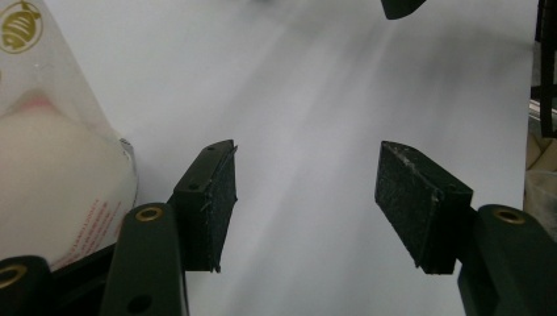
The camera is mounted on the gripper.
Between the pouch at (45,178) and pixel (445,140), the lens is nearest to the pouch at (45,178).
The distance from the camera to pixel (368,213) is 0.196 m.
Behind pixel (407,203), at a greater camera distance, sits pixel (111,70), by 0.135 m.
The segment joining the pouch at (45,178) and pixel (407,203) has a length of 0.119 m.
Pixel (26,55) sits 0.087 m from the camera.
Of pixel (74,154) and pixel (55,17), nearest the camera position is pixel (74,154).
